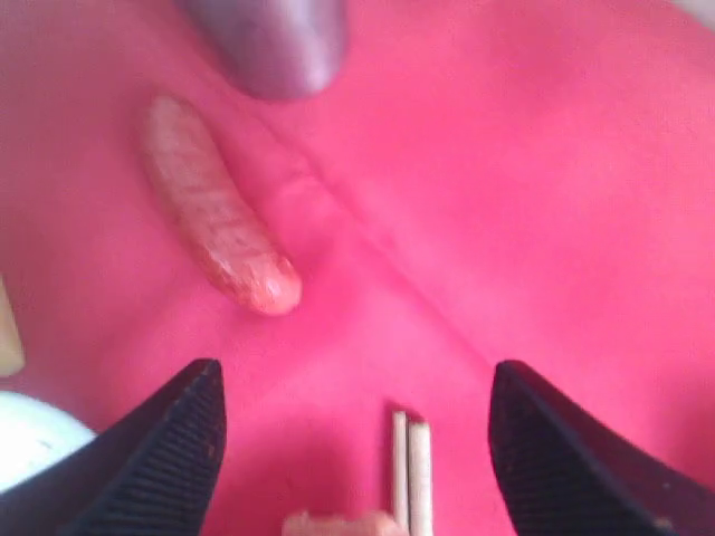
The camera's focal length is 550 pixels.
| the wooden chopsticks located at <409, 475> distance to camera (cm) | 18.0 |
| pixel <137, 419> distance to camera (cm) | 8.9 |
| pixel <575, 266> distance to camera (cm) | 19.3 |
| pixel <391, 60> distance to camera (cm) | 22.3 |
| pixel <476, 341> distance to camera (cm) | 19.1 |
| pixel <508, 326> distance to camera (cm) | 19.0 |
